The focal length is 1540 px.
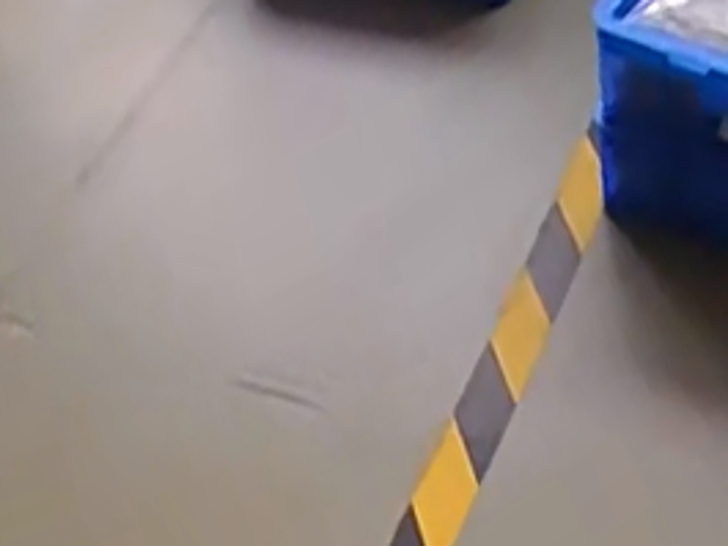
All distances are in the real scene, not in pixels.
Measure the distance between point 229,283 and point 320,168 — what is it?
12.6 cm

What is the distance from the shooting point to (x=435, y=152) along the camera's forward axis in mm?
1307

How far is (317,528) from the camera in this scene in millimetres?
1257

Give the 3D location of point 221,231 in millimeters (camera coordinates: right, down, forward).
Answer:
(-118, -35, 1300)

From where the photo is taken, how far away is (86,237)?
1299 mm

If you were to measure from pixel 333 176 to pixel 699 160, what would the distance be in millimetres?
332

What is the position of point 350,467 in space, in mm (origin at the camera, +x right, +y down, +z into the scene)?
(-10, 155, 1240)

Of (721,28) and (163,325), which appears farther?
(163,325)

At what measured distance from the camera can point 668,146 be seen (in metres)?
1.128

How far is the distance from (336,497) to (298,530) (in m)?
0.045

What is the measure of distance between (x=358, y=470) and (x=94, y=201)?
316 millimetres

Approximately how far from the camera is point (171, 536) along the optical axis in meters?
1.274

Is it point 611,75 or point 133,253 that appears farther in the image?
point 133,253

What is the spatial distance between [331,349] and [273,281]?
78mm

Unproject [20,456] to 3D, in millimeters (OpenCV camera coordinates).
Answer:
(-273, 147, 1274)

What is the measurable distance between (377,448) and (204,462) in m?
0.140

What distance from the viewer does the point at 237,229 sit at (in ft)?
4.269

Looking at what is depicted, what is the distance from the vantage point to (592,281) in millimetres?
1196

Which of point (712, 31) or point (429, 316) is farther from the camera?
point (429, 316)

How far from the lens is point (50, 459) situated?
4.185ft

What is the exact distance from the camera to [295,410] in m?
1.253
